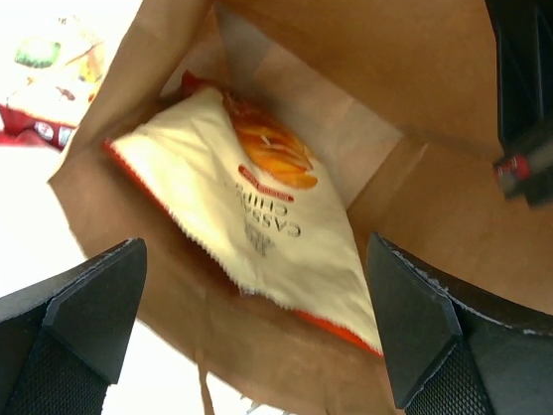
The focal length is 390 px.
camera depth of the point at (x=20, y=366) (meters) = 0.077
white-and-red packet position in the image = (x=18, y=111)
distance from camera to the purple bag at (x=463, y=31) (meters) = no purple bag in this image
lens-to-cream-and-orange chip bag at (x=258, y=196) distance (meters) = 0.269
